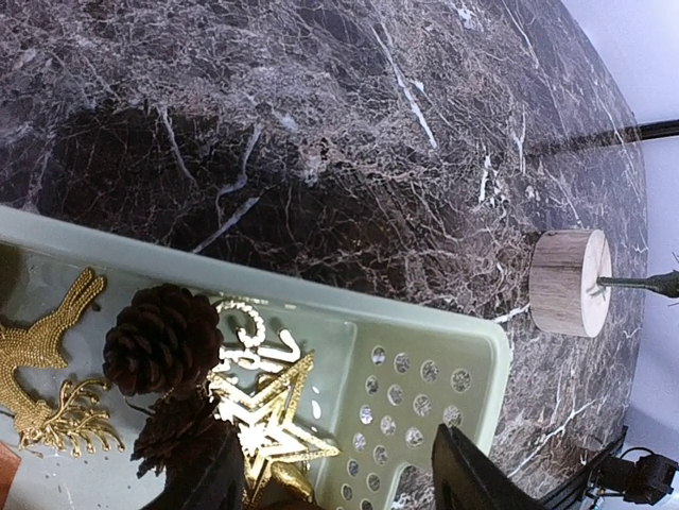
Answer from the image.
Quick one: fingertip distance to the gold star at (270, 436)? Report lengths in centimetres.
6.9 centimetres
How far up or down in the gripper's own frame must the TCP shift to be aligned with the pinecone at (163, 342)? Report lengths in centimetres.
2.3 centimetres up
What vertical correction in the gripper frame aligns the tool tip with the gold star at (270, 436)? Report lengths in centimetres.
4.7 centimetres down
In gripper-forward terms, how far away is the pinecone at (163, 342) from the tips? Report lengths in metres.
0.017 metres
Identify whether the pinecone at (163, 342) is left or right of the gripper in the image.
Left
